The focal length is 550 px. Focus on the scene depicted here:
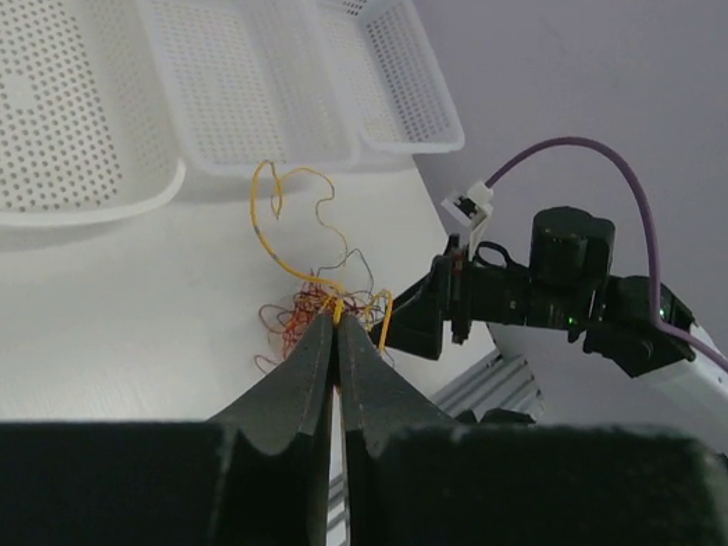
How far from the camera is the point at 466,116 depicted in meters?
0.985

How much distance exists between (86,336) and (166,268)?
115 millimetres

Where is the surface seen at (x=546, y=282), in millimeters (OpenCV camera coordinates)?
(166, 9, 513)

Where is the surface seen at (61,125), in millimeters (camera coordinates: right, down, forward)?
(-331, -160, 569)

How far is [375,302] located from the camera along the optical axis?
0.794 m

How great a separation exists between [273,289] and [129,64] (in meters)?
0.312

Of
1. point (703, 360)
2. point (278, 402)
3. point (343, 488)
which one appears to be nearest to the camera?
point (343, 488)

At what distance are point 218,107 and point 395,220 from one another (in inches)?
13.27

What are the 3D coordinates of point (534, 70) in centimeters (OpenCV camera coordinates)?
(27.4, -33.0, 89.1)

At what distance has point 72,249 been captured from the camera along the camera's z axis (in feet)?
1.783

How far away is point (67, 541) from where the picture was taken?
0.029 meters

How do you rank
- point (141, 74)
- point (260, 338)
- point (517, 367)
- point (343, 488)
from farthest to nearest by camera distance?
point (517, 367)
point (260, 338)
point (141, 74)
point (343, 488)

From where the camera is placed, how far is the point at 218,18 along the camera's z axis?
0.774m

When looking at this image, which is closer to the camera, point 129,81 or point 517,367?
point 129,81

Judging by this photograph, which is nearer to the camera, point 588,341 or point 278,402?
point 278,402

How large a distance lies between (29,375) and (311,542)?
1.717ft

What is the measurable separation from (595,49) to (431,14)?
30.5 cm

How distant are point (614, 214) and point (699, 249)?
4.96 inches

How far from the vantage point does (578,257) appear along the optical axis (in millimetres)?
491

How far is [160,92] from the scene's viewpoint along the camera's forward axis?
0.562 metres

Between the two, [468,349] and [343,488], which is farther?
[468,349]

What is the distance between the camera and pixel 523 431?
0.111 feet

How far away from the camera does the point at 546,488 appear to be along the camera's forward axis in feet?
0.103
